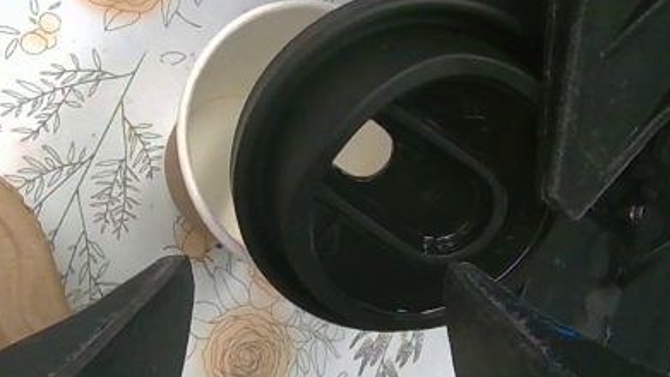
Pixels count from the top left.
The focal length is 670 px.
forward gripper travel left to the cup near (242, 50)	0.08 m
fingertips → the lid near (429, 64)	0.05 m
left or right from the gripper to the cup near (242, 50)	left
